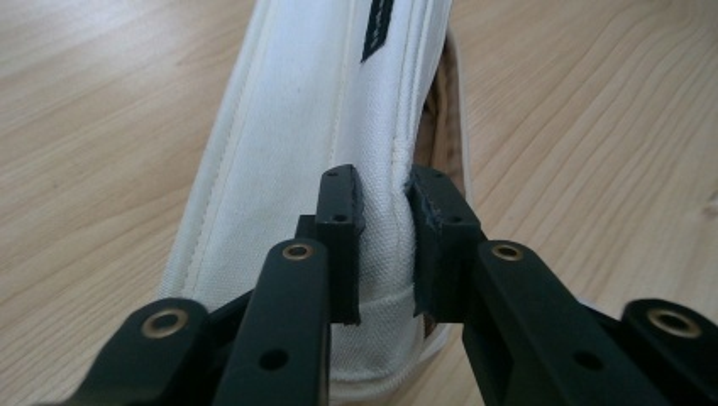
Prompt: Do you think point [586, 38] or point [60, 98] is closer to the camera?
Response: point [60, 98]

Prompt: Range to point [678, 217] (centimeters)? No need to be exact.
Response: 18

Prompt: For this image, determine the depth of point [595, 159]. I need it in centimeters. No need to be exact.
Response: 20

